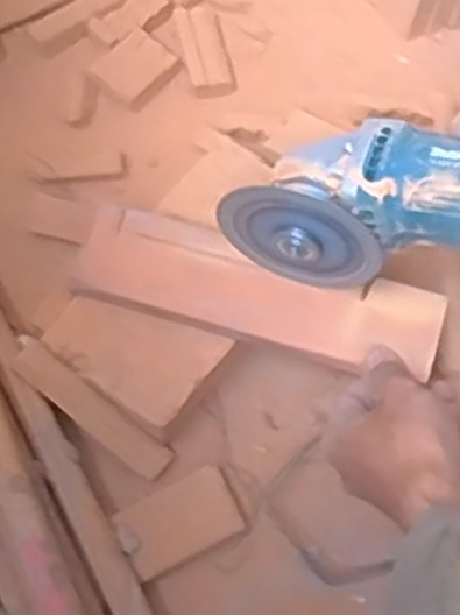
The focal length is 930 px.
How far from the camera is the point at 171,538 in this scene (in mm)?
589

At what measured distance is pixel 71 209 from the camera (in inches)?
26.09

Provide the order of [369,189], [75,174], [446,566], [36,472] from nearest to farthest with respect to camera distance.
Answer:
1. [446,566]
2. [369,189]
3. [36,472]
4. [75,174]

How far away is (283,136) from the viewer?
2.218ft

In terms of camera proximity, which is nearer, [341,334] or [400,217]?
[400,217]

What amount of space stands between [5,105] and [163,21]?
0.137 meters

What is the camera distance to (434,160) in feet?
1.652

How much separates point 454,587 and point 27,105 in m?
0.474

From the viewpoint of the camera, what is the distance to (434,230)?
1.684 ft

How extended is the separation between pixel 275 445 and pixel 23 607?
18.4cm

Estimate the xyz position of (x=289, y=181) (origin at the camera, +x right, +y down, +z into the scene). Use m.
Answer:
(0.035, -0.074, 0.535)

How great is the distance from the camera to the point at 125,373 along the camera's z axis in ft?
1.920

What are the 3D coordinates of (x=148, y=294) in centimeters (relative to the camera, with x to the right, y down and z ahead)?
(-5.1, -0.9, 58.4)

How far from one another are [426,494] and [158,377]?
0.655 feet

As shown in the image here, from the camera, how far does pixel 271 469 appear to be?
0.618 m

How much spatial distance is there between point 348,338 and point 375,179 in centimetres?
11.1

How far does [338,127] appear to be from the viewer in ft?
2.234

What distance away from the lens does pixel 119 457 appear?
1.988 feet

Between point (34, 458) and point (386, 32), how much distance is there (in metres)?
0.426

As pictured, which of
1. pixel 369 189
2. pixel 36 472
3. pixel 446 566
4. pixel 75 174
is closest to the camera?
pixel 446 566

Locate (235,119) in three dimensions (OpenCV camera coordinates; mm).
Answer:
(4, -141, 689)

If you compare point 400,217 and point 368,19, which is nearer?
point 400,217

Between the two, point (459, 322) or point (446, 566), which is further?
point (459, 322)
